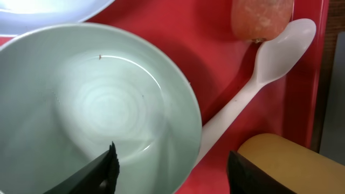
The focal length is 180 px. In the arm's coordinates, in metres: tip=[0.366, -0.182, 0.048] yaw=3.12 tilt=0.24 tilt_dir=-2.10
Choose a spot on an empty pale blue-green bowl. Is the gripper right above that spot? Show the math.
Empty pale blue-green bowl: pixel (97, 107)
Going straight down, the gripper lands at: (164, 124)
Offset right in the picture ≈ -0.052 m
Offset up in the picture ≈ 0.014 m
Picture right, in the arm's axes = (cos(yaw), sin(yaw)) = (cos(3.12), sin(3.12)) = (-1.000, 0.022)
Picture up, in the arm's axes = (-sin(yaw), cos(yaw)) = (-0.022, -1.000)
Move = offset right · picture right + offset up · picture up = -0.052 · (-1.000, 0.022) + 0.014 · (-0.022, -1.000) = (0.052, -0.015) m
New position = tip + move = (0.366, -0.182) + (0.052, -0.015) = (0.418, -0.197) m
Distance to move = √(0.052² + (-0.015)²) = 0.054 m
Lined up (within 0.02 m)? 0.054 ≥ 0.02, so no
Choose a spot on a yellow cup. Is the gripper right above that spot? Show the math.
Yellow cup: pixel (294, 162)
Going straight down, the gripper lands at: (164, 124)
Offset right in the picture ≈ 0.082 m
Offset up in the picture ≈ -0.012 m
Picture right, in the arm's axes = (cos(yaw), sin(yaw)) = (cos(3.12), sin(3.12)) = (-1.000, 0.022)
Picture up, in the arm's axes = (-sin(yaw), cos(yaw)) = (-0.022, -1.000)
Move = offset right · picture right + offset up · picture up = 0.082 · (-1.000, 0.022) + (-0.012) · (-0.022, -1.000) = (-0.082, 0.014) m
New position = tip + move = (0.366, -0.182) + (-0.082, 0.014) = (0.284, -0.168) m
Distance to move = √((-0.082)² + 0.014²) = 0.083 m
Lined up (within 0.02 m)? 0.083 ≥ 0.02, so no
